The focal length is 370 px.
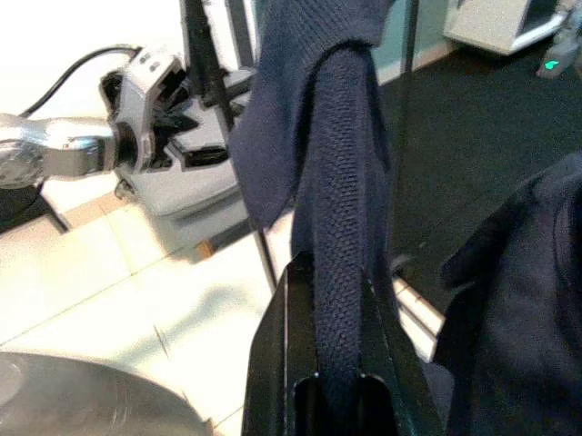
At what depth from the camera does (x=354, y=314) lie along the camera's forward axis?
0.066 meters

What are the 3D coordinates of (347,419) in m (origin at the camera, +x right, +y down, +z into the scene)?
(0.010, 0.036, 0.064)

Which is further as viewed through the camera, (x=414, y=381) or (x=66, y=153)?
(x=66, y=153)

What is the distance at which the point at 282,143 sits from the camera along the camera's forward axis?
0.103 m

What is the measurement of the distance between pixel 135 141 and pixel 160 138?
24 mm

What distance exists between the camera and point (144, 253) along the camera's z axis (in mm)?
1247

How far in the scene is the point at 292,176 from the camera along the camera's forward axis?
0.350 ft

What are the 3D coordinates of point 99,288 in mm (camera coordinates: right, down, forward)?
(-604, 243, 1158)

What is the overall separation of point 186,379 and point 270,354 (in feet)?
3.263

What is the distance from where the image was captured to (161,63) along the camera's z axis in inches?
12.52

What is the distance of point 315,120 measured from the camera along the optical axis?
73 millimetres

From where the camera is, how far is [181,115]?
376 millimetres

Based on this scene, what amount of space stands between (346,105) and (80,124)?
34.7cm

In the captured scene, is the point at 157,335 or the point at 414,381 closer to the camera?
the point at 414,381

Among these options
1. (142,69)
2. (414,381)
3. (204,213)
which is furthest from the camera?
(204,213)

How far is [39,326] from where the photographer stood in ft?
3.527

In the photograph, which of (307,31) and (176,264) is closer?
(307,31)

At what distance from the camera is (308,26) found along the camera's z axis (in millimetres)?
75

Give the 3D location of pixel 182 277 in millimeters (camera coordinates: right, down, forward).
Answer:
(-342, 207, 1160)

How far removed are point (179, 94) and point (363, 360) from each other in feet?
1.093

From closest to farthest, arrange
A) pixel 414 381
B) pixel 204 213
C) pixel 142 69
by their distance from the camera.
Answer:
pixel 414 381 → pixel 142 69 → pixel 204 213

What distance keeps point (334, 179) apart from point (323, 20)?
0.107ft

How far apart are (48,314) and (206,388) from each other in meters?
0.568
